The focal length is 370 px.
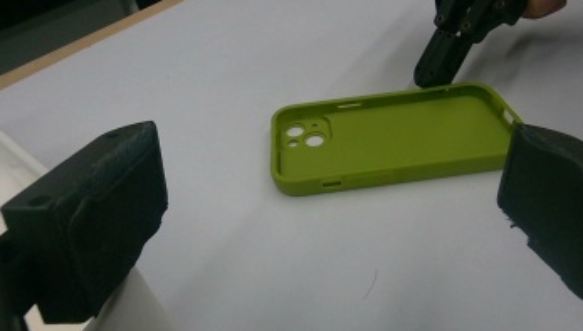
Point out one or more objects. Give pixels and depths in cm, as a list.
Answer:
- case (388,135): 23.9 cm

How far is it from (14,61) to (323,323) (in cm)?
183.0

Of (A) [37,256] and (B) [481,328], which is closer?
(A) [37,256]

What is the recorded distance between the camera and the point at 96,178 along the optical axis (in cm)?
6.9

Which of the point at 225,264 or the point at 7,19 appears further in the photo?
the point at 7,19

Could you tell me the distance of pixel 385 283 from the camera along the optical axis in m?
0.171

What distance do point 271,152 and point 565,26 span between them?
0.306 metres

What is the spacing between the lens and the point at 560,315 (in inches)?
5.82

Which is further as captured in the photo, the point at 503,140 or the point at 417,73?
the point at 417,73

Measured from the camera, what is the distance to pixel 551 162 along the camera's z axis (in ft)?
0.241

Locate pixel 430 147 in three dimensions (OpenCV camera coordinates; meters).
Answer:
(0.088, -0.012, 0.225)

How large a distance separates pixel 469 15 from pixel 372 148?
0.112 metres

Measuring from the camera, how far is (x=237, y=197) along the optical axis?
224 millimetres

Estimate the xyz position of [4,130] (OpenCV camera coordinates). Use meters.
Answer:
(-0.247, -0.031, 0.321)

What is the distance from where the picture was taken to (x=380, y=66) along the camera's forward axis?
31.3cm

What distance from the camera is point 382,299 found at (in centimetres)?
16.5

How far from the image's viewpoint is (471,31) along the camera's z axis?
0.234 meters

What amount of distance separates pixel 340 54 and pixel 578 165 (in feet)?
0.950
